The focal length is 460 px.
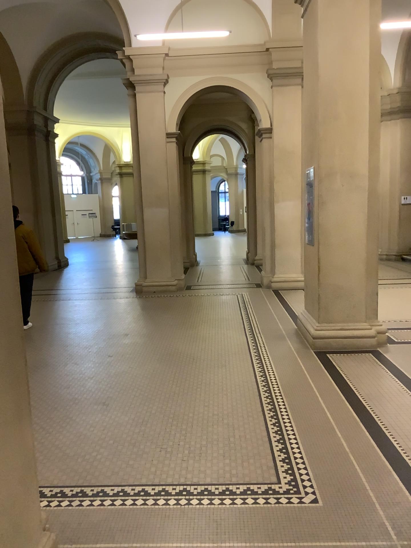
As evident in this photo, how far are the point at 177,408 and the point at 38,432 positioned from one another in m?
1.08

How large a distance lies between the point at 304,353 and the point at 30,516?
3.57 meters

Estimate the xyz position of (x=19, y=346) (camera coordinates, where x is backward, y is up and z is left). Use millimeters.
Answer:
(-1817, -315, 740)

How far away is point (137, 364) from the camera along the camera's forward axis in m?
4.84

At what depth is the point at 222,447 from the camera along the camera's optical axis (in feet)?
10.2

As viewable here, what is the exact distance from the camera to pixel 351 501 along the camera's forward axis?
8.22 ft

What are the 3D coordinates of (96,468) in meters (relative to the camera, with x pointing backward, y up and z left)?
(-2.89, -1.28, 0.69)

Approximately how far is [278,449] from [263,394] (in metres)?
0.92

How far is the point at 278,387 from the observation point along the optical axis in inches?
161

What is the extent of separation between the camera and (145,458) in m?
3.01

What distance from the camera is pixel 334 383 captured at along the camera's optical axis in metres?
4.13

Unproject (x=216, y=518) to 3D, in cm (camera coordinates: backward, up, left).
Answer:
(-241, -133, -6)

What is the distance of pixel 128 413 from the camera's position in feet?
12.1

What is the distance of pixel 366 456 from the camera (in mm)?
2939

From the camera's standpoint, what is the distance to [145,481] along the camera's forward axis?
108 inches

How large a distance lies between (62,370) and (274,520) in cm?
295
